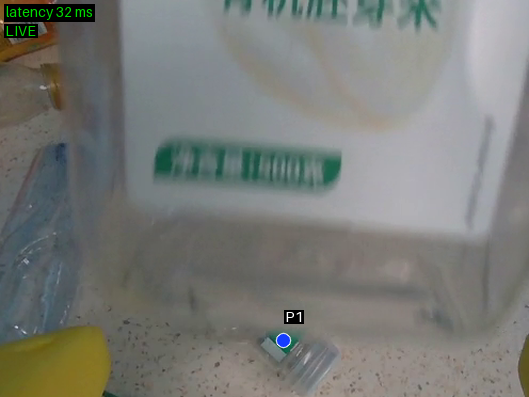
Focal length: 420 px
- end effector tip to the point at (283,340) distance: 194 millimeters.
